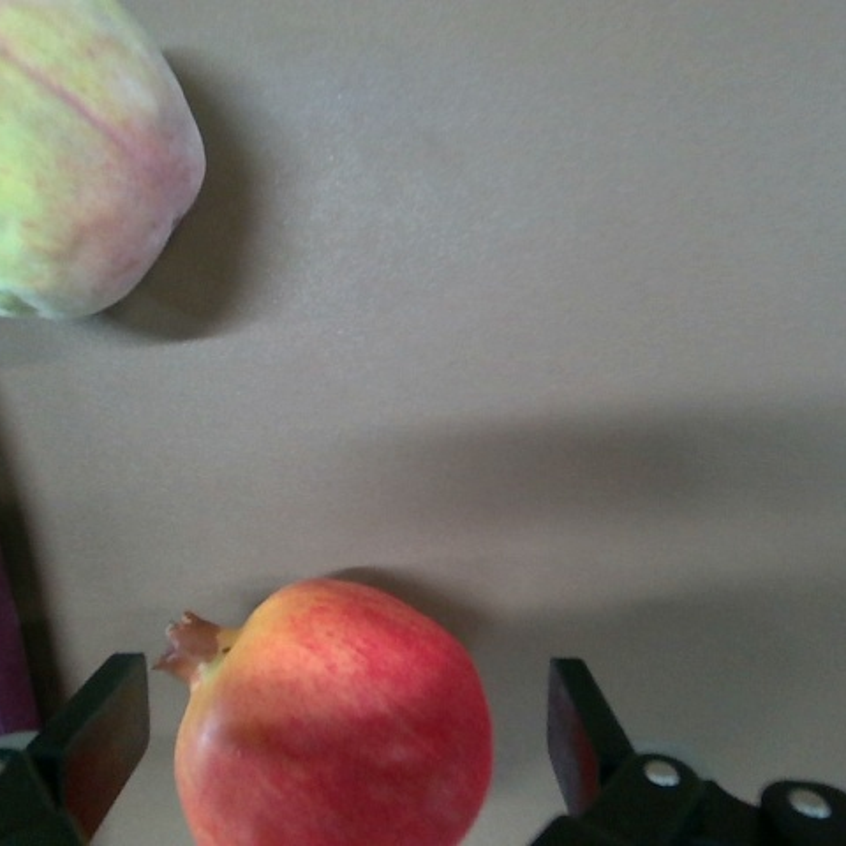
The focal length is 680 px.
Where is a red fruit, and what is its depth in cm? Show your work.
Pixel: (333, 730)
Opposite edges: (185, 712), (487, 712)
Apparent span = 487 − 185 = 302 px
True span ≈ 7.0 cm
Distance = focal length × true span / apparent span = 680 × 7.0 / 302 = 15.8 cm
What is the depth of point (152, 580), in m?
0.215
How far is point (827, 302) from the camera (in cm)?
18.1
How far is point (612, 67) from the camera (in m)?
0.182
